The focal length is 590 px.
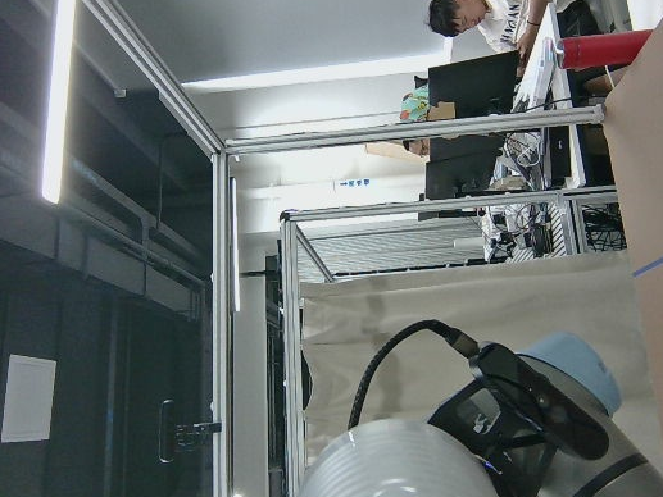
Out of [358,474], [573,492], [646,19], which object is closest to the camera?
[358,474]

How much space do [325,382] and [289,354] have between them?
0.144 meters

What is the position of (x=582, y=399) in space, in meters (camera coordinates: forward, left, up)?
(0.415, -0.178, -0.107)

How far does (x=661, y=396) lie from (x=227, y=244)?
38.90 inches

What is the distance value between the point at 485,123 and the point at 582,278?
75.3 centimetres

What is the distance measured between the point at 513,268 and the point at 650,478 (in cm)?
157.5

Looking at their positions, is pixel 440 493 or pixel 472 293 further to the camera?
pixel 472 293

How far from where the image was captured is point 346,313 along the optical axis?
191.2 centimetres

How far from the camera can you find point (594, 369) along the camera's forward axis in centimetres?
44.0

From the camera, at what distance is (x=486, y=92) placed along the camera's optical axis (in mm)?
2171

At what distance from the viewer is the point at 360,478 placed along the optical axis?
0.786 feet

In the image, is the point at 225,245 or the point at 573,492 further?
the point at 225,245

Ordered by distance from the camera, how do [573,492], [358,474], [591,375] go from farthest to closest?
[591,375] → [573,492] → [358,474]

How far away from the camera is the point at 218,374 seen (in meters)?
1.302

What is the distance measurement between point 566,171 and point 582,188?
117mm

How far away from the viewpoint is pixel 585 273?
6.029 feet

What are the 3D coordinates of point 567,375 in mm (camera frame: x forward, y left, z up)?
(430, -173, -94)

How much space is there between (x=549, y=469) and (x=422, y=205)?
1666mm

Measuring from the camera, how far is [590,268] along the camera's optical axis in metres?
1.840

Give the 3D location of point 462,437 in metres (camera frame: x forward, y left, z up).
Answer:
(0.374, -0.083, -0.120)

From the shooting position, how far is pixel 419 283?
191.1cm

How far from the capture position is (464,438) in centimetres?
37.4

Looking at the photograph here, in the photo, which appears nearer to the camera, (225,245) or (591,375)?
(591,375)
